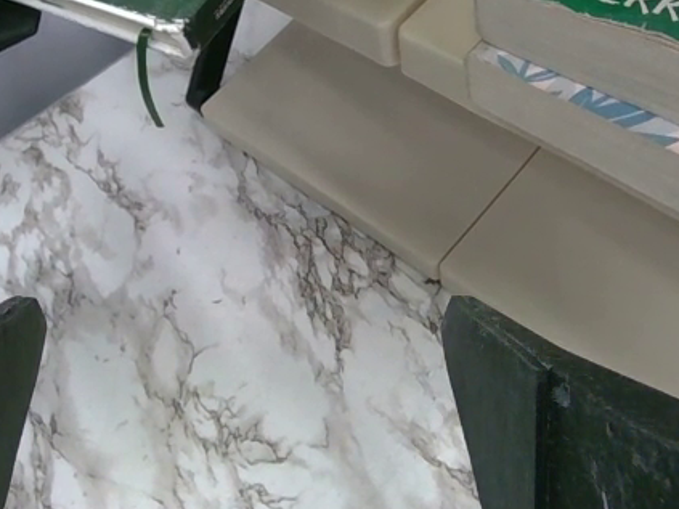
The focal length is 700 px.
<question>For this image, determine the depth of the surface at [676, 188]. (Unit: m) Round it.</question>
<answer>0.19 m.</answer>
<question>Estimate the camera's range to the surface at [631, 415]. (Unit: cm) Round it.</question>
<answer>9 cm.</answer>
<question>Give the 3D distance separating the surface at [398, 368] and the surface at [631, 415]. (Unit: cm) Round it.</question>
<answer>36 cm.</answer>
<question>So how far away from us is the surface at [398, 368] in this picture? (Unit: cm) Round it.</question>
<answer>44 cm.</answer>
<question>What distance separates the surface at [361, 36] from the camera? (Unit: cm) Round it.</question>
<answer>27 cm.</answer>
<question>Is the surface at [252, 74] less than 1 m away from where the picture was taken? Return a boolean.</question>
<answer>True</answer>
